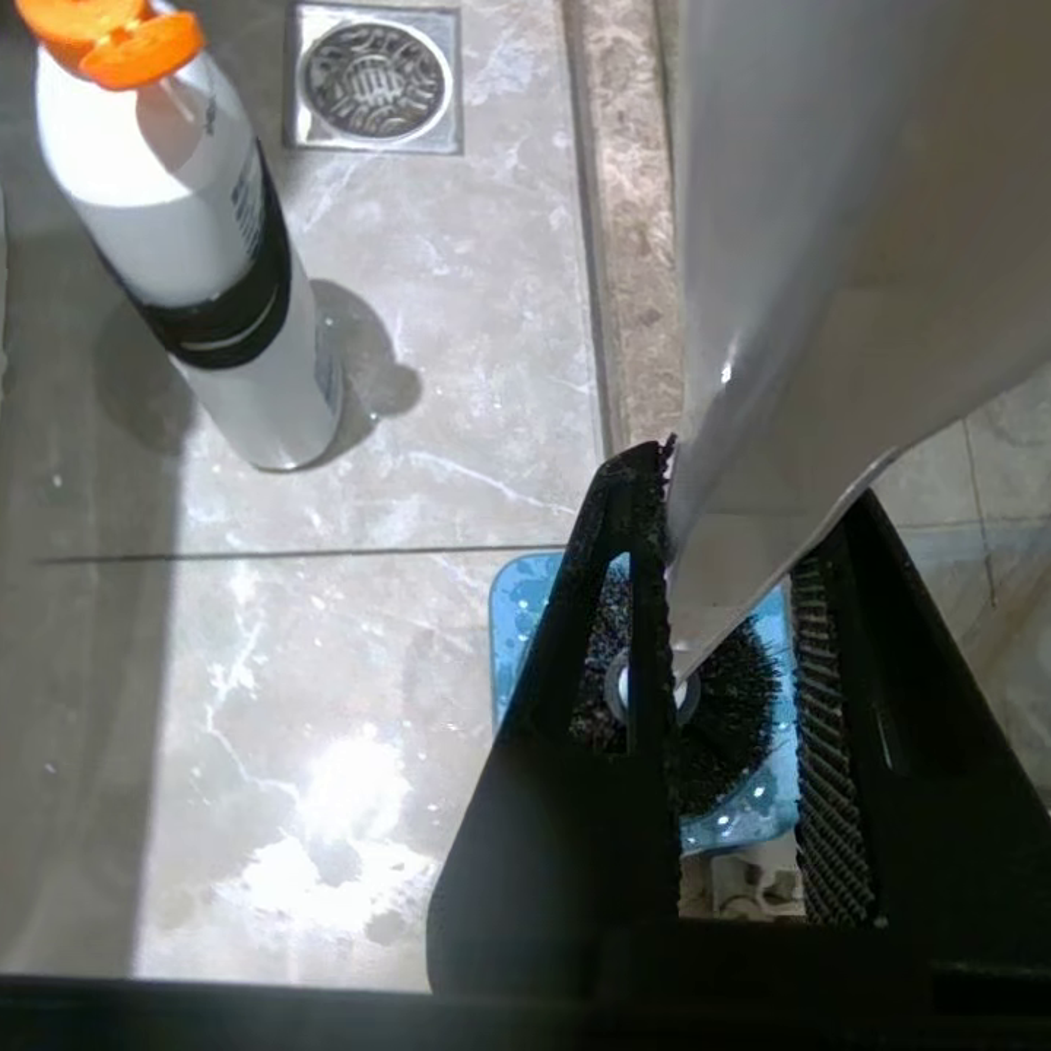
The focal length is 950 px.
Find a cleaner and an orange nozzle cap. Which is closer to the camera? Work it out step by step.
Cleaner: at (142, 126), depth ~ 26.2 cm
Orange nozzle cap: at (129, 45), depth ~ 23.0 cm
Compare the depths: 23.0 < 26.2
Answer: orange nozzle cap
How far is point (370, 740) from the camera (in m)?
0.45
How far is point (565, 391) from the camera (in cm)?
51.0
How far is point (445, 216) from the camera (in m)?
0.52
